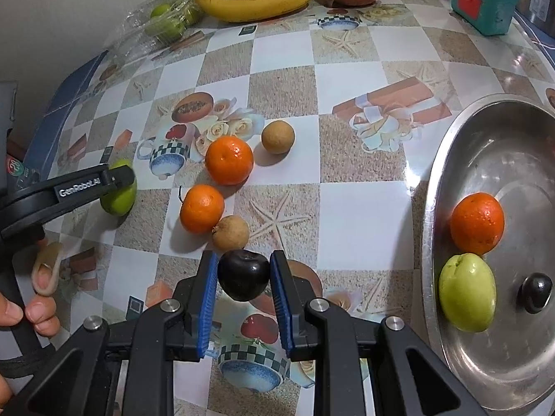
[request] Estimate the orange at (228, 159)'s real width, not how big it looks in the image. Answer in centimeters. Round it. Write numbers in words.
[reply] four centimetres
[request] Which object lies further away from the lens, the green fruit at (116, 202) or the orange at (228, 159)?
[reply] the green fruit
